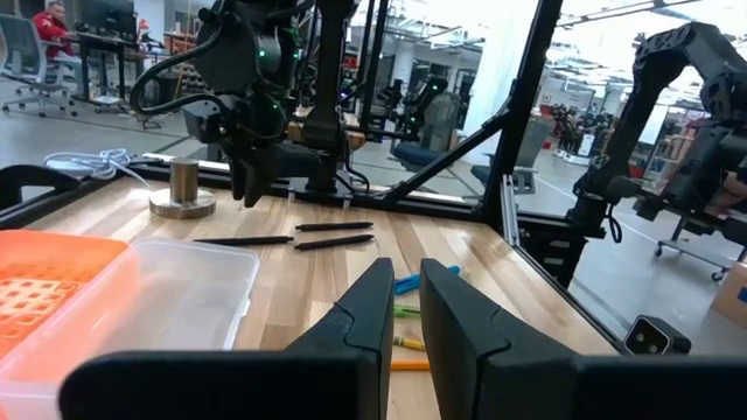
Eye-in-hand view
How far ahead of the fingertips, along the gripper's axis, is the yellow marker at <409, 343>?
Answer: ~22.1 cm
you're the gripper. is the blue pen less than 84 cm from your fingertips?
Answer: yep
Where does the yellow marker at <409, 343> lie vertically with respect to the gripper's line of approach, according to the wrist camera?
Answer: down: 20.1 cm
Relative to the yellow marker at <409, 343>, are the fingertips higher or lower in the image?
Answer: higher
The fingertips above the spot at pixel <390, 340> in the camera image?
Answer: yep
